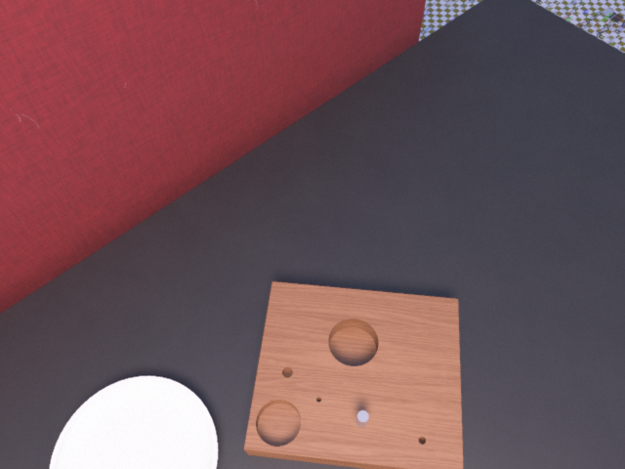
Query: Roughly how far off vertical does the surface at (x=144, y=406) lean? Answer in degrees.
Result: 90°
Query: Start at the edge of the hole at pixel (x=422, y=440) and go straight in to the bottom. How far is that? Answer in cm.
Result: 1 centimeter
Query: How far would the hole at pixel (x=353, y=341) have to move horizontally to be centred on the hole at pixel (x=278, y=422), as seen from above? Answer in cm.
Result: 11 centimeters
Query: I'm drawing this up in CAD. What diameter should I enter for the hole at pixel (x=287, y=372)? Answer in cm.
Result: 1 centimeter
